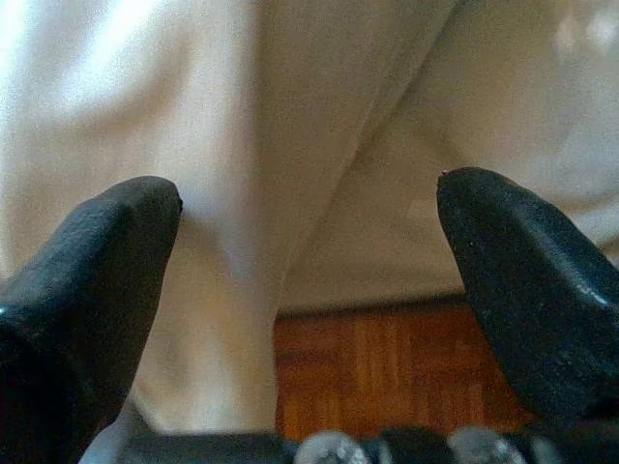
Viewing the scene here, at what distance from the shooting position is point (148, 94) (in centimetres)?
9.7

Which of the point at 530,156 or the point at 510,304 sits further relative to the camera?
the point at 530,156

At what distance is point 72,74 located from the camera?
0.302 ft

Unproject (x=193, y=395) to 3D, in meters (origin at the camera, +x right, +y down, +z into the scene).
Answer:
(-0.036, 0.052, 0.120)

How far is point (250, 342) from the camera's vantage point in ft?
0.38

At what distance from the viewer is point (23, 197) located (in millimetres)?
93

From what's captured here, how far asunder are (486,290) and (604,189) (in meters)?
0.24

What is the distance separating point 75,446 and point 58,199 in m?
0.06

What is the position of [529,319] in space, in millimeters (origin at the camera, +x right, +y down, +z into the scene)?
(38, 16, 65)

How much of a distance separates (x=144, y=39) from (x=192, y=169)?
33 mm

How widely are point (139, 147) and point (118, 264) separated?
0.04 meters

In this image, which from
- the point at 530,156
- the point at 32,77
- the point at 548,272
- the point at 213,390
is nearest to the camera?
the point at 548,272

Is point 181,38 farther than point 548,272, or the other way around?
point 181,38

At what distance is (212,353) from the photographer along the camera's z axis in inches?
4.50

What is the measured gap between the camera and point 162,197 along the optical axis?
8.7 cm

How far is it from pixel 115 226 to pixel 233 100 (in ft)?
0.14

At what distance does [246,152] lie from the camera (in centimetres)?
10.0

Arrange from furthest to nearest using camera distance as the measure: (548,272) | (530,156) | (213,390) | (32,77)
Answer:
(530,156) → (213,390) → (32,77) → (548,272)

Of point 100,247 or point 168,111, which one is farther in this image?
point 168,111

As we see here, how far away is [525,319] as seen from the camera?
66 millimetres

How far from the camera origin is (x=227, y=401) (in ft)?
0.39

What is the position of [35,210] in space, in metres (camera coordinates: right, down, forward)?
(-0.066, -0.004, 0.093)

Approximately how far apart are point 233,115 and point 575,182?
9.79 inches
